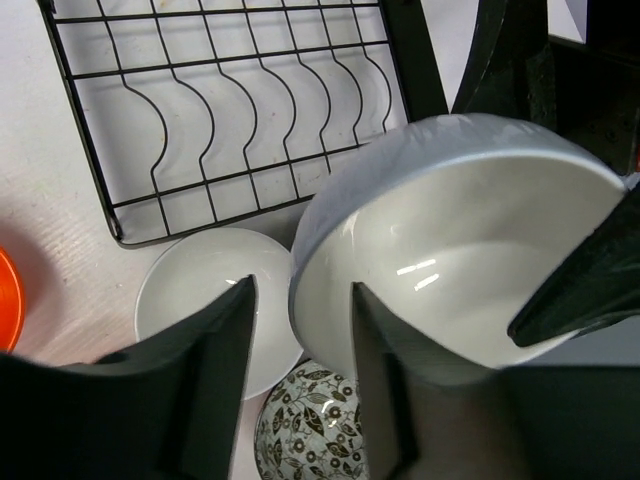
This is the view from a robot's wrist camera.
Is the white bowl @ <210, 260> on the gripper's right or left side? left
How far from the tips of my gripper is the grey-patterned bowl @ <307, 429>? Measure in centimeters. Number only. 24.0
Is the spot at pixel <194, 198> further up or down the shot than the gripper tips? up
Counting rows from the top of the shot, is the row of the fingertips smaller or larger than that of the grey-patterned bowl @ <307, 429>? smaller
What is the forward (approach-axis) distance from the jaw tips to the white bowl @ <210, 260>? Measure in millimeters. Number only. 99
